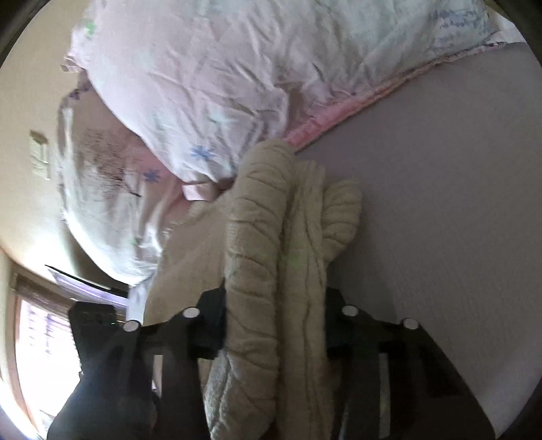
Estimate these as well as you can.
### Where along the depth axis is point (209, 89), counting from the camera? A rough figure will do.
14 cm or so.

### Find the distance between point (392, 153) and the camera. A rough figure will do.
Close to 12 cm.

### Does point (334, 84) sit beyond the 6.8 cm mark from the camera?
yes

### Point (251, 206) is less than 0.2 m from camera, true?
yes

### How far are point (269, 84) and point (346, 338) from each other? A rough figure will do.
Close to 17 cm.

